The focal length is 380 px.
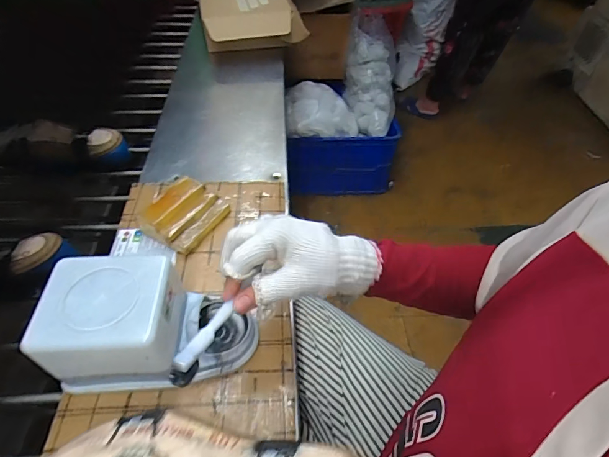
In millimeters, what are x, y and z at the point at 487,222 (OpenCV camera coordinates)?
(852, -28, 1747)

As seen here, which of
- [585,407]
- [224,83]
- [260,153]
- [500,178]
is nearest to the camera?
[585,407]

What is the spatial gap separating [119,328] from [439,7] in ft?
8.554

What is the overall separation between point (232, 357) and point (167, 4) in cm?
118.9

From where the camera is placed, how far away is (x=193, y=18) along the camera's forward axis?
112.8cm

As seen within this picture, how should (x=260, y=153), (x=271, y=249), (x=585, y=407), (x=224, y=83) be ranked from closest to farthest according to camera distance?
(x=585, y=407) → (x=271, y=249) → (x=260, y=153) → (x=224, y=83)

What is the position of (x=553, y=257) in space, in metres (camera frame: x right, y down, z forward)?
(0.150, 0.018, 0.226)

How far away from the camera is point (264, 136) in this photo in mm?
692

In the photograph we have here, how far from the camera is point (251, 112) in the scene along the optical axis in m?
0.745

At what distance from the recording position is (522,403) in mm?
189

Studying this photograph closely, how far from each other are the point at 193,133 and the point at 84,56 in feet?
3.409

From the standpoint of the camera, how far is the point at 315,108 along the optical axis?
1.444 m

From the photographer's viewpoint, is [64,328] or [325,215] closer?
[64,328]

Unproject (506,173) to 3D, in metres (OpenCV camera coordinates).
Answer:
(1.063, -0.290, 1.976)

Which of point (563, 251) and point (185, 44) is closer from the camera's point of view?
point (563, 251)

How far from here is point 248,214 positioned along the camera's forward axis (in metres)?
0.565

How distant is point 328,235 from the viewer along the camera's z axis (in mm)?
347

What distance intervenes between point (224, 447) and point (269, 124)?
0.578m

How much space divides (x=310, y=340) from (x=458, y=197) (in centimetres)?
156.2

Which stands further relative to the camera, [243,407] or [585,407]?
[243,407]

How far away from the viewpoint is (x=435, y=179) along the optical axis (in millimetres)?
1909

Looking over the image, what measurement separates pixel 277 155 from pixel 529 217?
160.5 centimetres

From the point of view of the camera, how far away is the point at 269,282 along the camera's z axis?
0.324 metres
